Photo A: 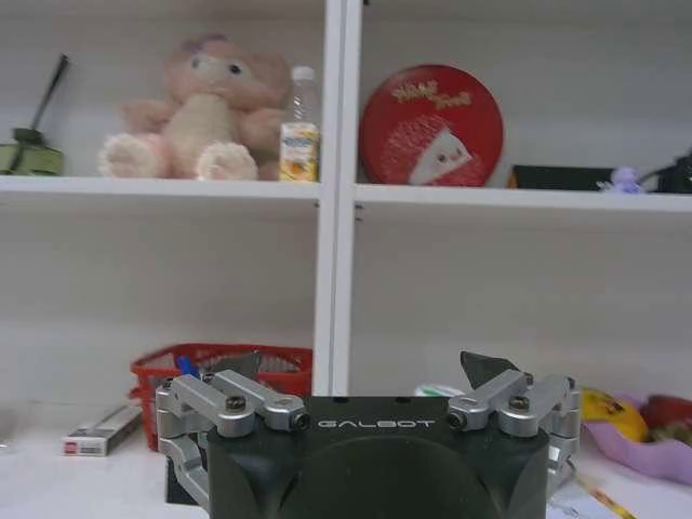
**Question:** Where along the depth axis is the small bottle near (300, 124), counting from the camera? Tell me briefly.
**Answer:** Roughly 50.1 centimeters from the viewpoint.

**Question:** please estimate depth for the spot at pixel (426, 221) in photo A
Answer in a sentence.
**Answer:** That's 61.5 centimeters.

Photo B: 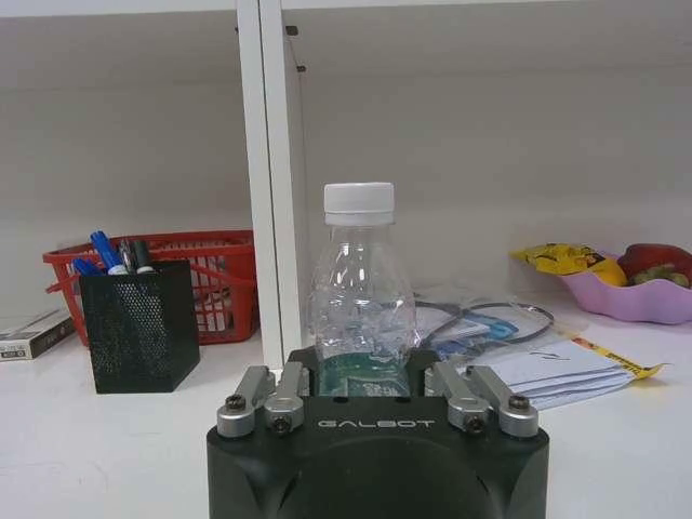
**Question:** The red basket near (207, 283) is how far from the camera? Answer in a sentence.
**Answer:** The camera is 45.4 centimeters from the red basket near (207, 283).

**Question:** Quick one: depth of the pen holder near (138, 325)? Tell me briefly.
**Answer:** Estimated at 36.6 centimeters.

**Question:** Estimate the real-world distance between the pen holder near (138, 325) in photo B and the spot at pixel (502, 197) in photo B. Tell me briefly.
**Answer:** ~50.3 centimeters

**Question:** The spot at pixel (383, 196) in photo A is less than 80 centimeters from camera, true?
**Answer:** Yes.

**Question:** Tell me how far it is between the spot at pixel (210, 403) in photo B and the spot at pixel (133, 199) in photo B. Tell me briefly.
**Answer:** Straight line: 37.5 centimeters.

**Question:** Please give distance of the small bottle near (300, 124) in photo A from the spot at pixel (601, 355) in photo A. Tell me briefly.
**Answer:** Somewhere around 58.6 centimeters.

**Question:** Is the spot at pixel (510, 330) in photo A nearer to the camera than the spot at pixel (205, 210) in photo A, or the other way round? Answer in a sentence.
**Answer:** It looks like the spot at pixel (205, 210) in photo A is nearer.

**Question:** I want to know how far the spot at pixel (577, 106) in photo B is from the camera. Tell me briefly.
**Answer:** Approximately 59.3 centimeters.

